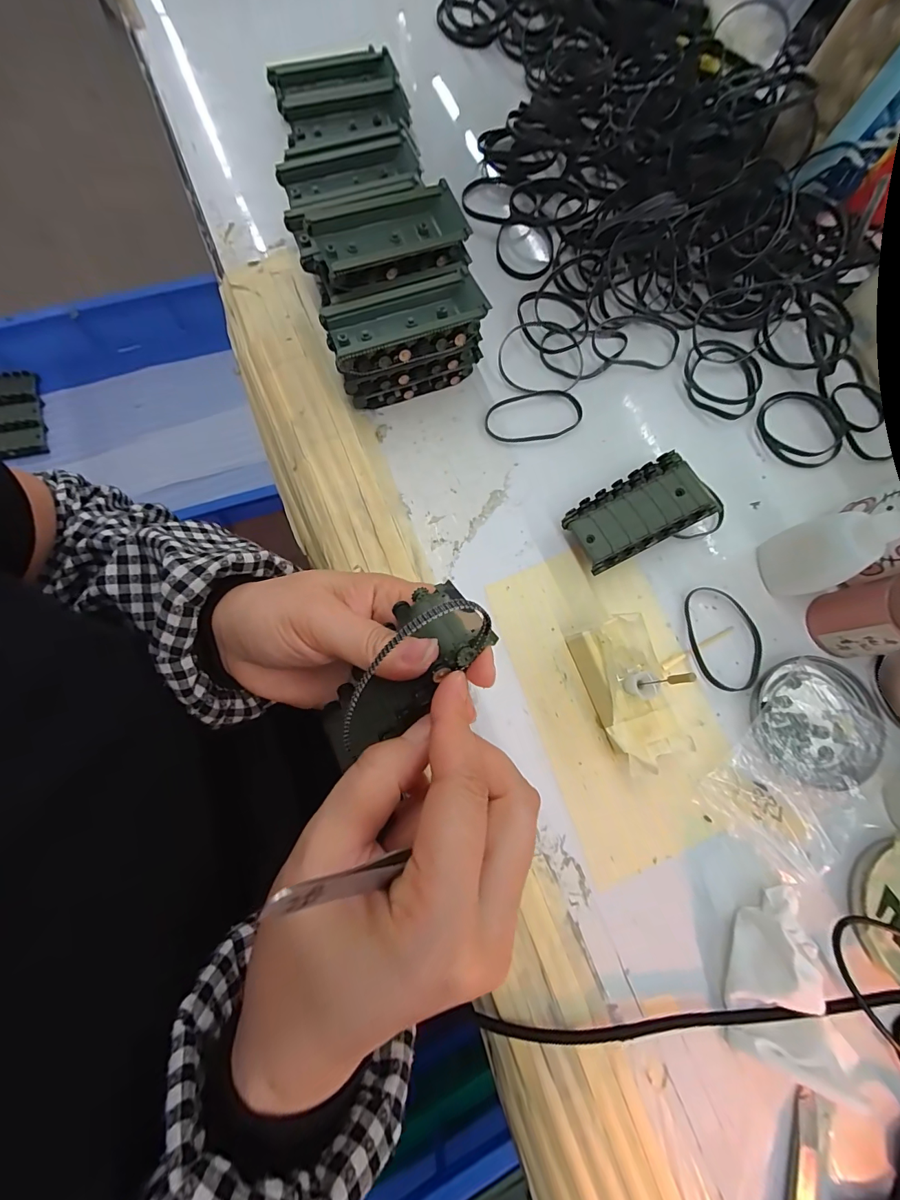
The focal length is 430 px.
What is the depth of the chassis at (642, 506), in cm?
28.7
